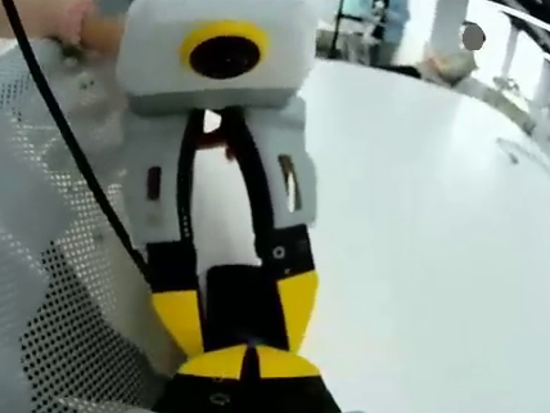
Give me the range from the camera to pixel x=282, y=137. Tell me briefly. Pixel x=282, y=137 lies at roughly 12.3 cm from the camera.
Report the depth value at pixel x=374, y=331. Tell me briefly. The camera is separated from pixel x=374, y=331 by 14.6 cm.
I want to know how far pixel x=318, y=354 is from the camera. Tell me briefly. The z-distance from the camera to pixel x=318, y=354 is 13.4 cm.
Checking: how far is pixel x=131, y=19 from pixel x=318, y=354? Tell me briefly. In the real scene, pixel x=131, y=19 and pixel x=318, y=354 are separated by 17.0 cm, point to point.
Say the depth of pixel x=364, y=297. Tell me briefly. The range from the camera to pixel x=364, y=297 is 16.3 cm.
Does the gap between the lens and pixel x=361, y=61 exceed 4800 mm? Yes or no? No
